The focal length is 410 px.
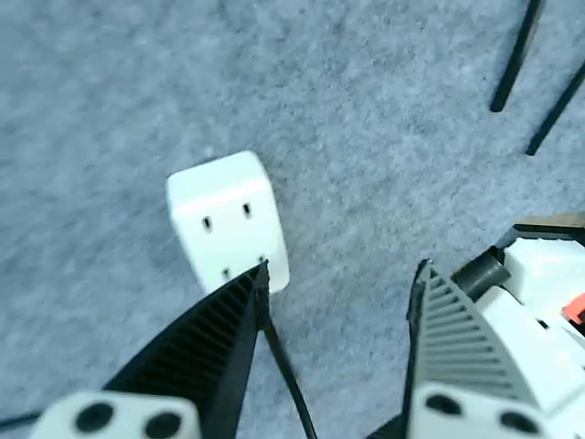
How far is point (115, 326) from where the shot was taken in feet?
0.512

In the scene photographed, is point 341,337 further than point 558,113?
Yes

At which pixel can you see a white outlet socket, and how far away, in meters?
[224, 219], 0.123 meters

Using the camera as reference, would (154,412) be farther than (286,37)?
No

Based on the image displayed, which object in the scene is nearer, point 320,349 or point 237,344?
point 237,344

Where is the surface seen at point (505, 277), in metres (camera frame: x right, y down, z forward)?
(0.106, 0.028, 0.208)

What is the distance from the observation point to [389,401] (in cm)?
26.4

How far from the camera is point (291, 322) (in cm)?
18.9

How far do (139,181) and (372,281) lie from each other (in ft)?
0.370

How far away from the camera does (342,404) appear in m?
0.247

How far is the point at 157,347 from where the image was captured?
0.090 metres

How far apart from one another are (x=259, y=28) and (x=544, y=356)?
7.38 inches

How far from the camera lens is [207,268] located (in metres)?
0.133

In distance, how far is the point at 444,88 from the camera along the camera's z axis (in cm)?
14.5

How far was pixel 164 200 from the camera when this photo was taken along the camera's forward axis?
0.134 metres

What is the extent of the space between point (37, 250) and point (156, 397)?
0.080m

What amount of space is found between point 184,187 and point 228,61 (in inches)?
1.50

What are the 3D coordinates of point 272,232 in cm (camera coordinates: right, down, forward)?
(-0.7, 0.4, 13.3)
